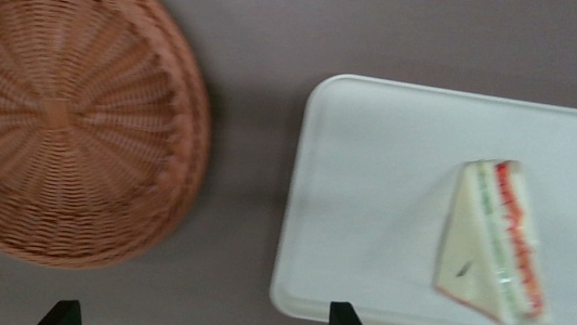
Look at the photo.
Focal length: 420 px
1. How long is a straight line from the fingertips to the tray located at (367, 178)?
[A] 28.7 centimetres [B] 17.7 centimetres [C] 75.4 centimetres [D] 46.6 centimetres
[A]
2. How long is a straight line from the fingertips to the sandwich?
[A] 16.1 centimetres [B] 8.5 centimetres [C] 57.0 centimetres [D] 30.3 centimetres
[D]
3. How long is a straight line from the fingertips to the basket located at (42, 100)?
[A] 89.3 centimetres [B] 31.8 centimetres [C] 63.3 centimetres [D] 44.9 centimetres
[B]
